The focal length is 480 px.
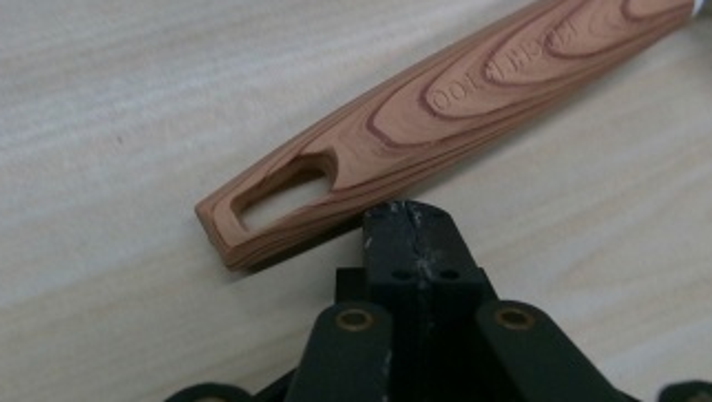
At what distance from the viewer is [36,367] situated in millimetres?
123

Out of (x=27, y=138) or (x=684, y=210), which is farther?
(x=684, y=210)

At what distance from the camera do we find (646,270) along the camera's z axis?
0.498 feet

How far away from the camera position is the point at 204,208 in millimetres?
125

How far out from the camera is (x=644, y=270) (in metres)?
0.152

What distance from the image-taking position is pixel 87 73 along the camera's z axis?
131 millimetres

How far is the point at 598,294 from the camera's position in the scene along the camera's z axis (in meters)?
0.149

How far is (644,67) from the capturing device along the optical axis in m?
0.157

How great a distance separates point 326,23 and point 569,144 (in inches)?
3.32

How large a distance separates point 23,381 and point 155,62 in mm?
90

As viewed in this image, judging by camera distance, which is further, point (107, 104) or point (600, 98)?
point (600, 98)

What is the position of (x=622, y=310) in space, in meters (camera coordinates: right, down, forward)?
(0.085, 0.035, 0.150)

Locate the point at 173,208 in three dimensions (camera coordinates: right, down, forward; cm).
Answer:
(-5.0, 0.2, 13.2)

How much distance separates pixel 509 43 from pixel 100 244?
124 mm

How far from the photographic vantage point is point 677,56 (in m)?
0.159

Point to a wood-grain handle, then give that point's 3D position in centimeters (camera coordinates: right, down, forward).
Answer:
[449, 98], at (2.6, -2.8, 13.0)

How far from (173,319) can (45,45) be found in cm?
8.1
